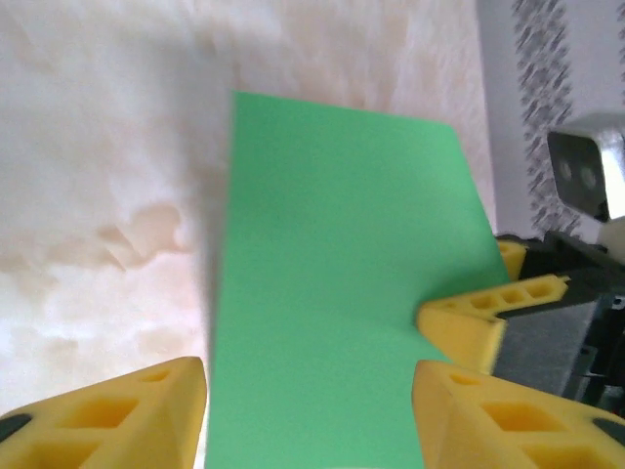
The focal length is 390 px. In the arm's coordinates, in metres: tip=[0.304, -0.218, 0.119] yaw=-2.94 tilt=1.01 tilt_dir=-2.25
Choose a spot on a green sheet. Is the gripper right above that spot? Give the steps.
Green sheet: pixel (356, 224)
Going straight down, the gripper lands at: (110, 335)
Offset right in the image ≈ 0.065 m
Offset up in the image ≈ 0.048 m
Image right, in the arm's axes = (cos(yaw), sin(yaw)) = (cos(-2.94), sin(-2.94)) = (-0.980, -0.200)
Image up, in the arm's axes = (-sin(yaw), cos(yaw)) = (0.200, -0.980)
Move = offset right · image right + offset up · image up = 0.065 · (-0.980, -0.200) + 0.048 · (0.200, -0.980) = (-0.054, -0.060) m
Target = tip + move = (0.304, -0.218) + (-0.054, -0.060) = (0.250, -0.278) m
Length of the move = √((-0.054)² + (-0.060)²) = 0.081 m
Lined up (within 0.02 m)? 0.081 ≥ 0.02, so no
